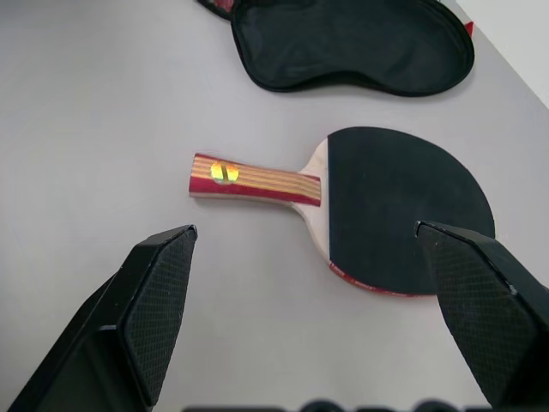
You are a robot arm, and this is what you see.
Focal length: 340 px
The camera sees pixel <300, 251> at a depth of 25 centimetres.
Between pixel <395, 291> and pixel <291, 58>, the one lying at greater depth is pixel <291, 58>.
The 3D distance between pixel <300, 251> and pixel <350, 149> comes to 10 centimetres.
